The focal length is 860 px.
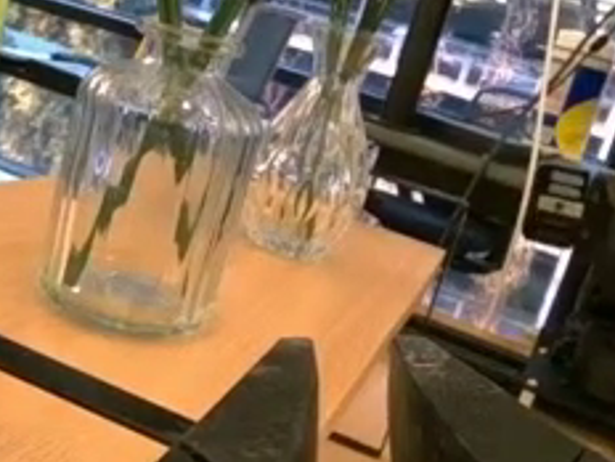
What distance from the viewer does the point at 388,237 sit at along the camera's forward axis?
0.55 m

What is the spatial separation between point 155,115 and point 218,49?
31 mm

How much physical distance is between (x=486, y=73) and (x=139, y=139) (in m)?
2.78

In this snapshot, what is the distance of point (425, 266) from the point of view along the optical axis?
0.51m

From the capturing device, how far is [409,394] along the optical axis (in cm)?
8.8

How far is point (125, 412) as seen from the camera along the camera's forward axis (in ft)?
0.77

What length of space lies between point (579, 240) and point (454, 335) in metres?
0.24

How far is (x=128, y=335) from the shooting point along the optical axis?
284 mm

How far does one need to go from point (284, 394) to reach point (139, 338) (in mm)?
210

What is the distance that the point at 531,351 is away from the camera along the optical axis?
0.83 metres

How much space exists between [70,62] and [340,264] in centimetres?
199.3

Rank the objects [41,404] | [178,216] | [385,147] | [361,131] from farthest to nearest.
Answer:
[385,147], [361,131], [178,216], [41,404]

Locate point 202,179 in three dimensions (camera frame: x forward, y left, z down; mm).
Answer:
(281, 35, -17)

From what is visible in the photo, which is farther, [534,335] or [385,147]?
[385,147]

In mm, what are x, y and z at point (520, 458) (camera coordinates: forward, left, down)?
(73, -18, 19)

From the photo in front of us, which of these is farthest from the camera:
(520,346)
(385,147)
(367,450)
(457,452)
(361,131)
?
(385,147)

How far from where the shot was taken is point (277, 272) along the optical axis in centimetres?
40.9

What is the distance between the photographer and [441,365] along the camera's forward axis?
0.10m

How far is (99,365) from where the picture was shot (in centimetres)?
25.8

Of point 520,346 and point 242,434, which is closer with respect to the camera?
point 242,434

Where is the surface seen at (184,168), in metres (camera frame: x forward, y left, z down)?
(0.277, 0.040, -0.020)

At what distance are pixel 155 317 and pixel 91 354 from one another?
32 mm

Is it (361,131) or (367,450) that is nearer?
(361,131)
